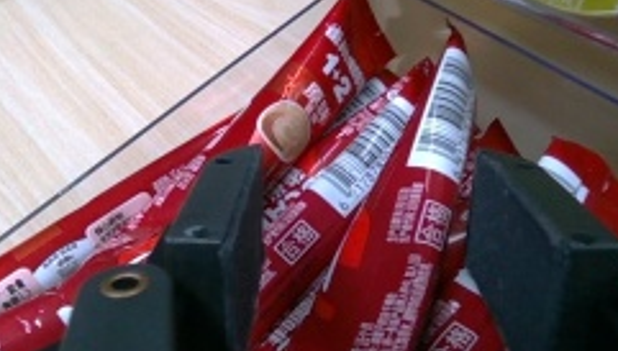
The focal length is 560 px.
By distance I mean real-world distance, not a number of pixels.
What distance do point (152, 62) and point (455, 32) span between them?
0.170m

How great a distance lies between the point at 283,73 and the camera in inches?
5.49

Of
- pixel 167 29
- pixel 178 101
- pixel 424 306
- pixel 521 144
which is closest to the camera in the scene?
pixel 424 306

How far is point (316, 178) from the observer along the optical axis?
0.131 metres

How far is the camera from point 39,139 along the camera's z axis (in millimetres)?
231

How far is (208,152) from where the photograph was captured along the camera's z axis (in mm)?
131

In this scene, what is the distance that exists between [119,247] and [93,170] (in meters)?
0.094

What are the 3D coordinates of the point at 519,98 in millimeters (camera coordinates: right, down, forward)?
(53, -19, 140)

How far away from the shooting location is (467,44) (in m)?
0.141

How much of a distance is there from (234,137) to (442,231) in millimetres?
54

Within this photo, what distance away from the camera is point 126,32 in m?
0.277

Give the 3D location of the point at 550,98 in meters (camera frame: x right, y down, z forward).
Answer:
(0.058, -0.018, 0.132)

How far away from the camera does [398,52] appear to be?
6.43 inches

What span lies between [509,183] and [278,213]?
0.060m

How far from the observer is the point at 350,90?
150 mm

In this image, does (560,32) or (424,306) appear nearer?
(424,306)

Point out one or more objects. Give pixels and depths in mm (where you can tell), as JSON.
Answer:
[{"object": "red sachet", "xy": [385, 265], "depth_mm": 104}, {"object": "clear tray", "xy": [155, 149]}]

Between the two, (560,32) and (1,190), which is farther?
(1,190)
